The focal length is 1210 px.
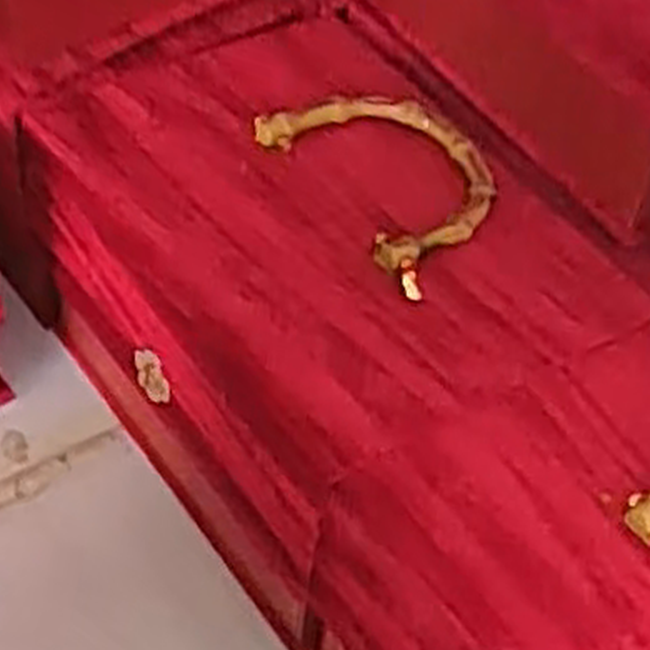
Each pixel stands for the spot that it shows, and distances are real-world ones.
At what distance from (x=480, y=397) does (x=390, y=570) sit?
10.2 centimetres

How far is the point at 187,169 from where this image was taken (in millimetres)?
662

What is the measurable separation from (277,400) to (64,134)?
217mm

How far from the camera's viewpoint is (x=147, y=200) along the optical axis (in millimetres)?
644

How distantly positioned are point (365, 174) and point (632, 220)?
0.479ft

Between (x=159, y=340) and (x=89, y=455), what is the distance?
133mm

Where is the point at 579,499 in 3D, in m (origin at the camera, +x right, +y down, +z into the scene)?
(0.115, 0.079, 0.542)

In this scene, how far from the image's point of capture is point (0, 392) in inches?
29.70

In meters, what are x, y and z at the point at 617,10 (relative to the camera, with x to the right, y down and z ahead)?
(0.135, -0.143, 0.576)

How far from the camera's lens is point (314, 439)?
55.3cm

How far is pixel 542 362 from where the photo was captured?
0.587 metres

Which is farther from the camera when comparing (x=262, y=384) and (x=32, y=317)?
(x=32, y=317)

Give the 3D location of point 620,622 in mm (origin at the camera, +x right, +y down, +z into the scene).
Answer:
(125, 125, 498)

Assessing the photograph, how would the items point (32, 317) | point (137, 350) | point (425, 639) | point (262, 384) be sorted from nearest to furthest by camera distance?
point (425, 639)
point (262, 384)
point (137, 350)
point (32, 317)

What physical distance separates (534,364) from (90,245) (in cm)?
24.9

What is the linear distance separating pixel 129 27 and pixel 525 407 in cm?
32.0

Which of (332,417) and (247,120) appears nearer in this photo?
(332,417)

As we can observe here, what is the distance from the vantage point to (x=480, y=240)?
653 mm

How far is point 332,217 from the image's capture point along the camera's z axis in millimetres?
645

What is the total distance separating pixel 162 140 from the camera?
68.1 centimetres

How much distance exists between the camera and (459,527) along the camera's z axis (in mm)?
525

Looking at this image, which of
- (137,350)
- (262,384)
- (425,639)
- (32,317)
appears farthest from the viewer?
(32,317)
